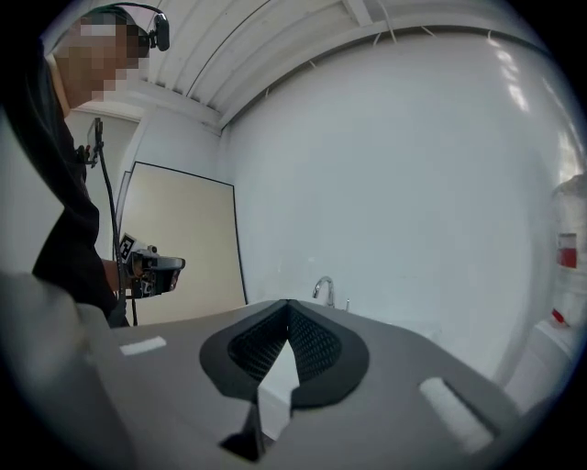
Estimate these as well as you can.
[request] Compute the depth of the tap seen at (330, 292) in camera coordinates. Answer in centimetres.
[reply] It's 61.9 centimetres away.
